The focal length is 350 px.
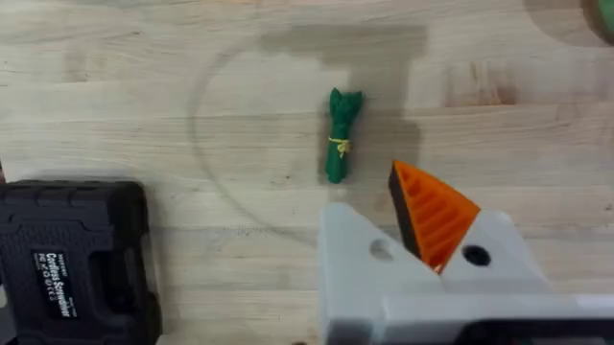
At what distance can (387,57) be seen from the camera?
387 millimetres

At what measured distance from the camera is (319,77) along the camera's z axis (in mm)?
396

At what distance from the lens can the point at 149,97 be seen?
417 millimetres

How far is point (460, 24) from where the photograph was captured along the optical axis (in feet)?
1.23

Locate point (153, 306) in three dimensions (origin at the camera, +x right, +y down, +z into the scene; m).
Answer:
(-0.195, 0.168, 0.451)

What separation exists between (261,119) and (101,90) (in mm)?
199

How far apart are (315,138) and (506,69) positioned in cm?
22.0

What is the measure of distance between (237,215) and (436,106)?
10.40 inches

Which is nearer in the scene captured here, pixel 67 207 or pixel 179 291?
pixel 67 207

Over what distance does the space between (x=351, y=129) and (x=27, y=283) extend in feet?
1.36

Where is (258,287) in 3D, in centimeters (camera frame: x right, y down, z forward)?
(-5.8, 14.0, 44.2)

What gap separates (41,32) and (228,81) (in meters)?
0.23

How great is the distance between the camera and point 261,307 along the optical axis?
1.462ft

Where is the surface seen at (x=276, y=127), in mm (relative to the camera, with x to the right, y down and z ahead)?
(-32, -56, 408)

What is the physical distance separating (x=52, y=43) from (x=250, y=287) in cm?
38.2

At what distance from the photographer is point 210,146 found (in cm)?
41.9

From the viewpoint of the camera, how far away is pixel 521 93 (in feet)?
1.25

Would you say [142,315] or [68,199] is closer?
[68,199]

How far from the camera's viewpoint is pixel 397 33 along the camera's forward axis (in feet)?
1.25

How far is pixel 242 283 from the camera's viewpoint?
443mm

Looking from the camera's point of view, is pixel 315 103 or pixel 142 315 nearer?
pixel 315 103
